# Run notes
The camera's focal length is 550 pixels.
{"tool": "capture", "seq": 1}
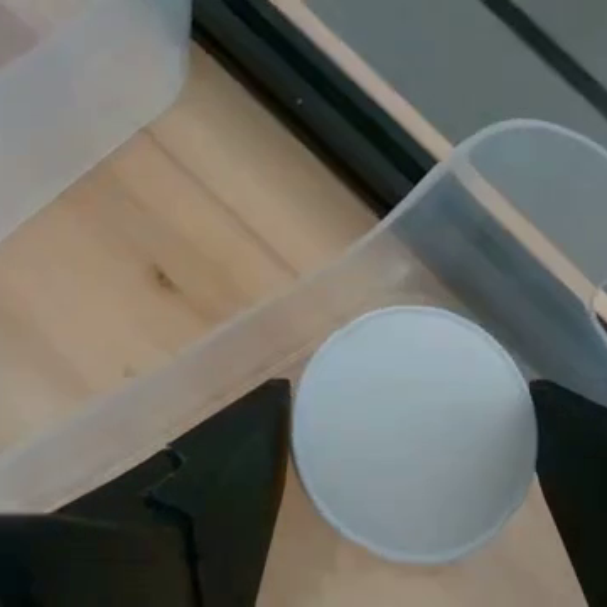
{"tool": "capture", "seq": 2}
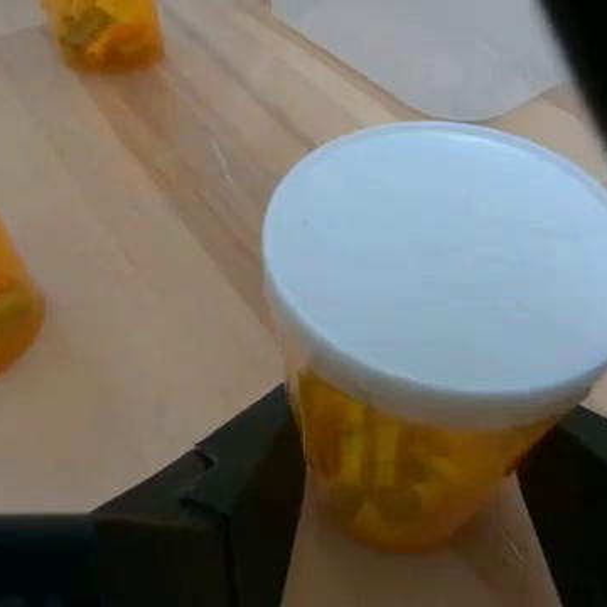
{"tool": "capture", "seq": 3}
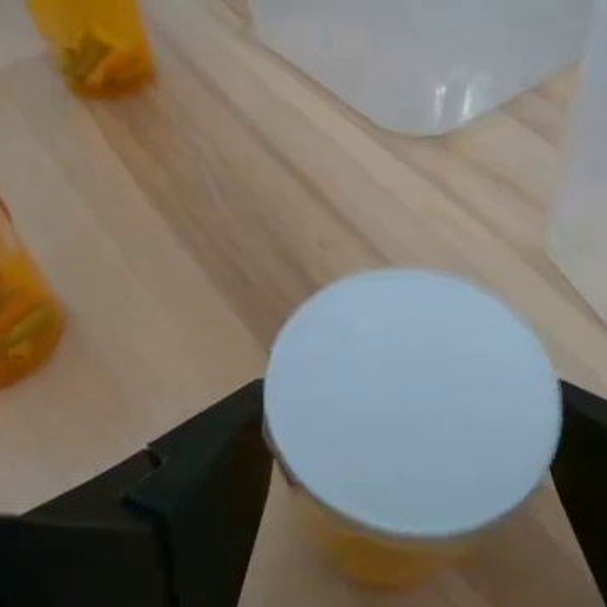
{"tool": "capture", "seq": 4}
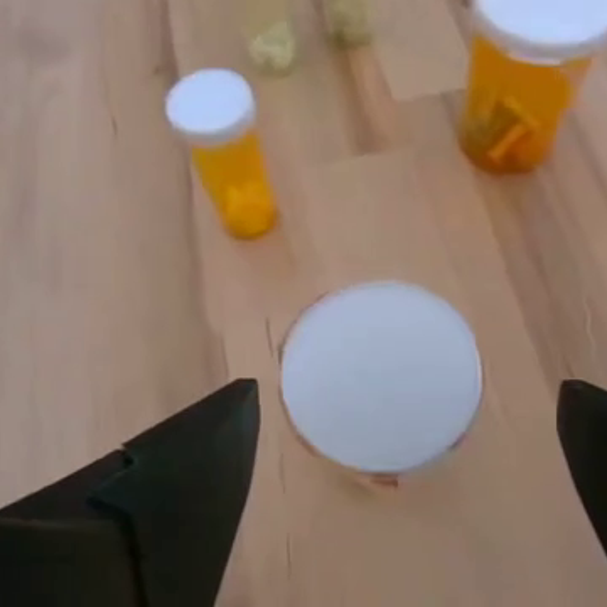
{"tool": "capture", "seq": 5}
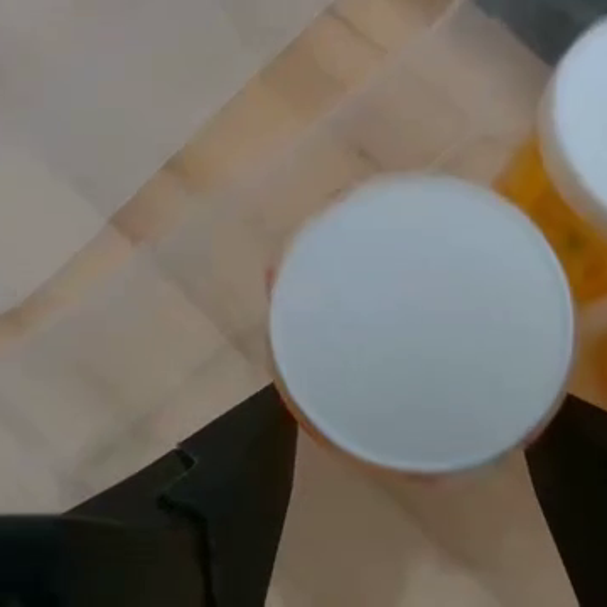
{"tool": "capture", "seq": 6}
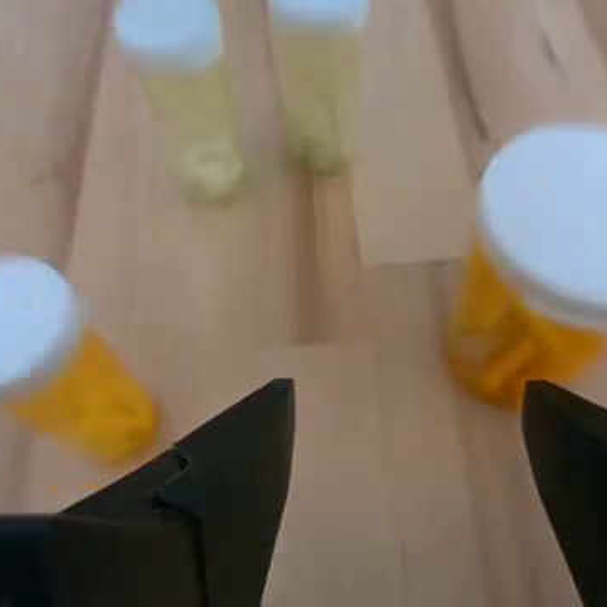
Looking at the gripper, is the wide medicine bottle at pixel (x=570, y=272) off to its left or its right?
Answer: right
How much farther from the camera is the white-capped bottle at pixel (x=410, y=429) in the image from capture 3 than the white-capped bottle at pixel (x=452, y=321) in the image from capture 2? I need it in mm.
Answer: 22
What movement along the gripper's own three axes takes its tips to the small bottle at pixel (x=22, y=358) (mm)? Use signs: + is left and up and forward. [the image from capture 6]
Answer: (+68, +16, -14)
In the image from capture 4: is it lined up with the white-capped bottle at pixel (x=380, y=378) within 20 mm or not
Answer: Yes
